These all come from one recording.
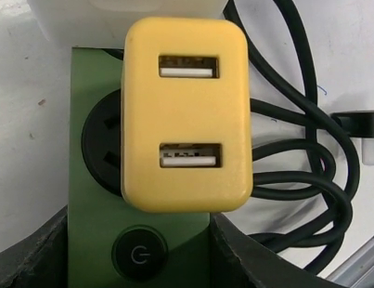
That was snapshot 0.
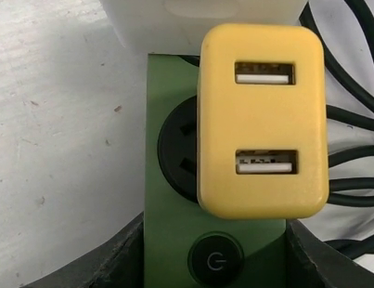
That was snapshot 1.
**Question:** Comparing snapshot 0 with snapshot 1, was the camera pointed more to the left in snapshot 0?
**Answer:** no

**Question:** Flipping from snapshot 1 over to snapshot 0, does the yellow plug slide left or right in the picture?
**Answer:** left

